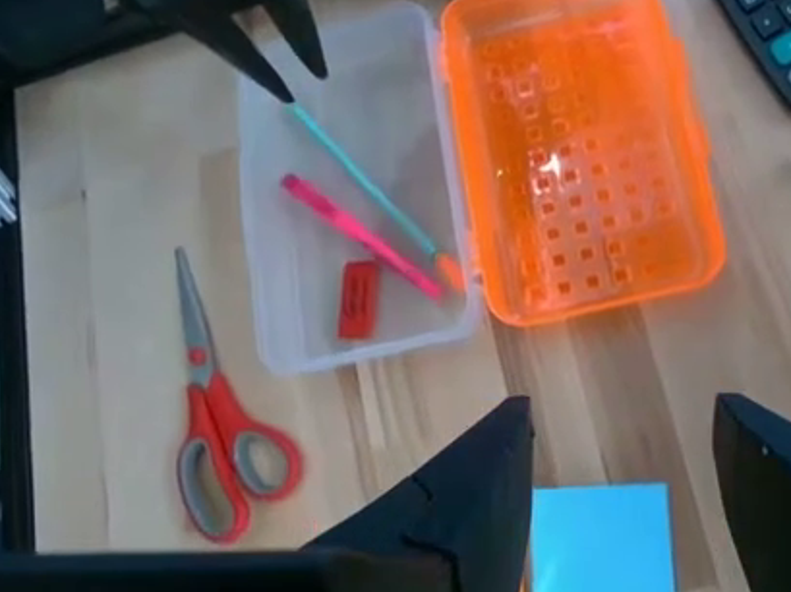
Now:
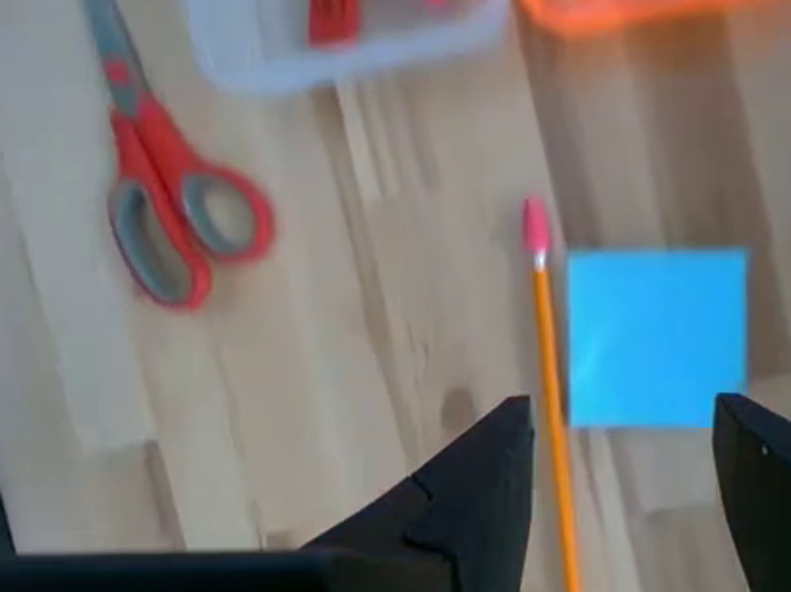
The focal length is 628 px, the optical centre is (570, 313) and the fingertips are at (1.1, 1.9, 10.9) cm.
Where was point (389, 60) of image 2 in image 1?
[394, 350]
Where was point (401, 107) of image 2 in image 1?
[403, 377]
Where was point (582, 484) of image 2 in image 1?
out of view
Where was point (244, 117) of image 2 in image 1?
[287, 386]
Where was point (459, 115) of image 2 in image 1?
[447, 381]
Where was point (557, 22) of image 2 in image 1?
[518, 317]
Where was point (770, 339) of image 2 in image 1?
[692, 556]
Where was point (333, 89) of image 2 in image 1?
[354, 366]
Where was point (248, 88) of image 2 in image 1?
[291, 371]
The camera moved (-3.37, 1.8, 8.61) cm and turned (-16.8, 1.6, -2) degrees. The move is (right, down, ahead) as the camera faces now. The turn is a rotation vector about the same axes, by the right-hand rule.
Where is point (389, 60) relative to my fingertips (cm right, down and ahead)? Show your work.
Same point in image 1: (394, 350)
Lens distortion: small
Corrected for the turn = (394, 350) rotated by (16.8, -1.6, 2) degrees = (372, 156)
Disparity in y = 156 − 60 = 96 px
Pixels from centre = 156 − 313 = -157 px
Depth = (focal length × move down − pixels from centre × move ahead) ÷ disparity = (628 × 1.8 − (-157) × 8.61) ÷ 96 = (1130.4 − (-1351.77)) ÷ 96 = 2482.17 ÷ 96 = 25.9 cm
Right of the camera = (x − centre x) × depth ÷ focal length = (389 − 570) × 25.9 ÷ 628 = -7.5 cm
Down from the camera = (y − centre y) × depth ÷ focal length = (60 − 313) × 25.9 ÷ 628 = -10.4 cm
Offset = (right, down, depth) − fingertips = (-7.5, -10.4, 25.9) − (1.1, 1.9, 10.9) = (-8.6, -12.3, 15.0) cm
Between the fingers? no
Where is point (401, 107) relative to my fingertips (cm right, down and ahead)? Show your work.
Same point in image 1: (403, 377)
Lens distortion: small
Corrected for the turn = (403, 377) rotated by (16.8, -1.6, 2) degrees = (382, 185)
Disparity in y = 185 − 107 = 78 px
Pixels from centre = 185 − 313 = -128 px
Depth = (focal length × move down − pixels from centre × move ahead) ÷ disparity = (628 × 1.8 − (-128) × 8.61) ÷ 78 = (1130.4 − (-1102.08)) ÷ 78 = 2232.48 ÷ 78 = 28.6 cm
Right of the camera = (x − centre x) × depth ÷ focal length = (401 − 570) × 28.6 ÷ 628 = -7.7 cm
Down from the camera = (y − centre y) × depth ÷ focal length = (107 − 313) × 28.6 ÷ 628 = -9.4 cm
Offset = (right, down, depth) − fingertips = (-7.7, -9.4, 28.6) − (1.1, 1.9, 10.9) = (-8.8, -11.3, 17.7) cm
Between the fingers? no
